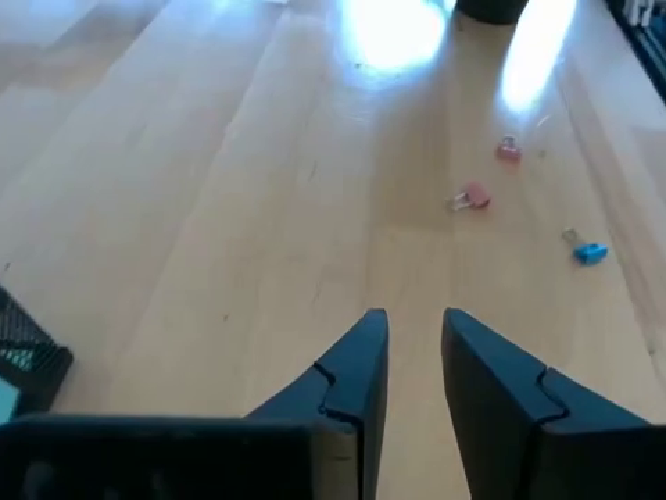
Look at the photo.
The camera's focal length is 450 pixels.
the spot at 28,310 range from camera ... 20.1 centimetres.
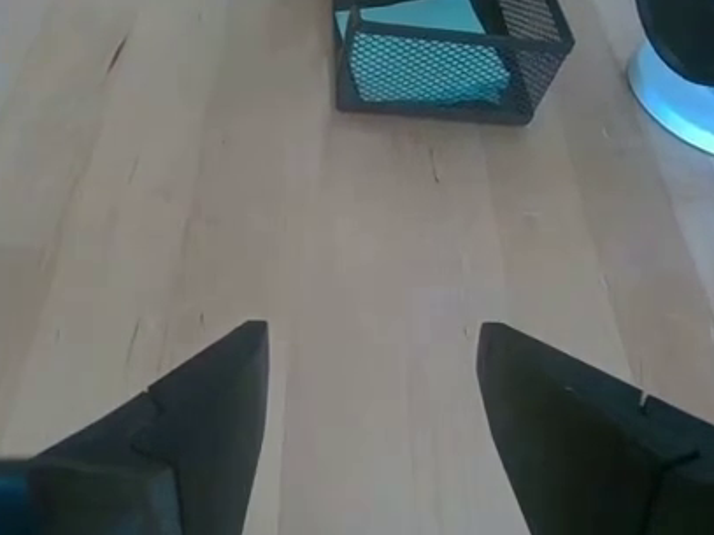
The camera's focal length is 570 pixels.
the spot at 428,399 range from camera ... 21.8 centimetres.
